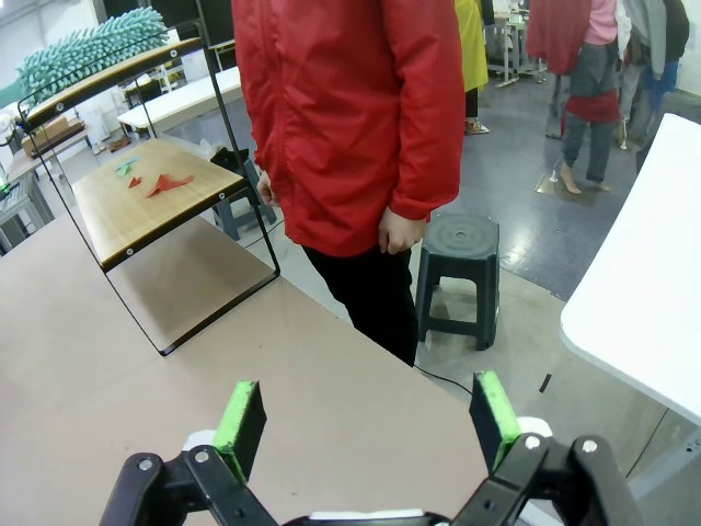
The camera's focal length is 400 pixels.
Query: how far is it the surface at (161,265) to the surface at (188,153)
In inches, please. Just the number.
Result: 8.0
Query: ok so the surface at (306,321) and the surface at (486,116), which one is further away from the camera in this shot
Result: surface at (486,116)
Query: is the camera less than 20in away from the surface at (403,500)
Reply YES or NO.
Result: YES
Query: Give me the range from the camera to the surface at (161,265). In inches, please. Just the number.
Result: 25.3
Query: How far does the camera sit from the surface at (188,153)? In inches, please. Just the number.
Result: 22.8
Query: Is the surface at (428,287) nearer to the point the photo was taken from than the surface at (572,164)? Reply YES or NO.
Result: YES
